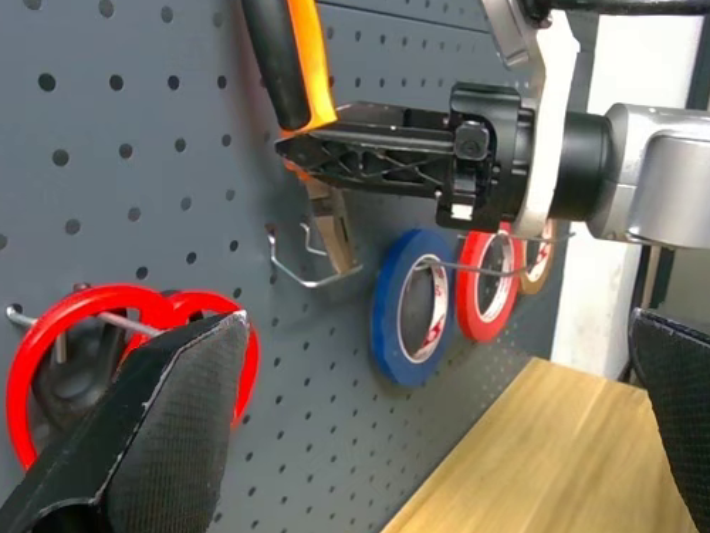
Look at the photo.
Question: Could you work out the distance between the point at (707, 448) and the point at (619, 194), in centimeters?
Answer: 17.1cm

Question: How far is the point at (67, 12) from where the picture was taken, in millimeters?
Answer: 185mm

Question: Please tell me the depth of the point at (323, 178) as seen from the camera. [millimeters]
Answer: 248mm

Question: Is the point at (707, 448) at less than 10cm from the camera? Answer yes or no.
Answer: yes

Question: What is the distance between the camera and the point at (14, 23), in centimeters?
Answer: 17.5cm

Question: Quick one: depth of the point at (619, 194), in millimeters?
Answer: 226mm

